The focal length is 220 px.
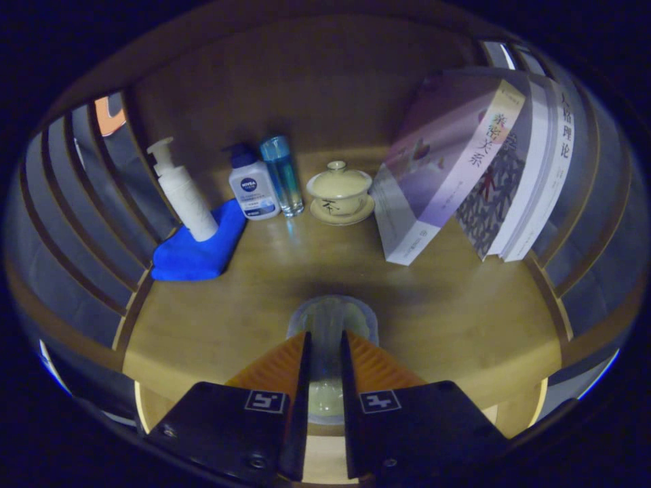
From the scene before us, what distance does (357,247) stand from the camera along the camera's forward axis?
24.2cm

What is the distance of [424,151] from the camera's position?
181mm

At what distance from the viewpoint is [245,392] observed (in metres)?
0.061

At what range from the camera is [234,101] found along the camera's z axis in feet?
0.672

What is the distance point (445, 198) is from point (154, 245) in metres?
0.387

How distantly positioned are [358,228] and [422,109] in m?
0.190

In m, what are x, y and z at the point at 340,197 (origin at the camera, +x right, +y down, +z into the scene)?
(0.017, -0.061, 0.246)

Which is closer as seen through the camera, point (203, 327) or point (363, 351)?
point (363, 351)

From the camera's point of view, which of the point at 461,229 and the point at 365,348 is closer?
the point at 365,348

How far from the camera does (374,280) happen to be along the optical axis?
206 millimetres

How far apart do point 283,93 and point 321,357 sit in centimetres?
31.2

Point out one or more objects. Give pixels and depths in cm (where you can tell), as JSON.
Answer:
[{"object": "lidded cream tea bowl", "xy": [340, 192], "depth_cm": 24.4}, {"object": "blue cap", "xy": [243, 157], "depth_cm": 24.0}, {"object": "wooden countertop", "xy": [450, 318], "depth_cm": 16.0}, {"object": "folded blue cloth", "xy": [199, 247], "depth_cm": 25.2}, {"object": "slim blue clear bottle", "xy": [283, 175]}, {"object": "white pump bottle", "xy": [183, 193], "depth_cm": 23.3}]

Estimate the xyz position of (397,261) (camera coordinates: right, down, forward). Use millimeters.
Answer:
(74, 20, 216)

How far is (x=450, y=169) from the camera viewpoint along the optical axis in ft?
0.463

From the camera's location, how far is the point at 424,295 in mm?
184

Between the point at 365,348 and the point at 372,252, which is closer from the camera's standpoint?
the point at 365,348

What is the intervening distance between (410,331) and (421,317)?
1.8 cm

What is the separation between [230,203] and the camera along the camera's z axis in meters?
0.317
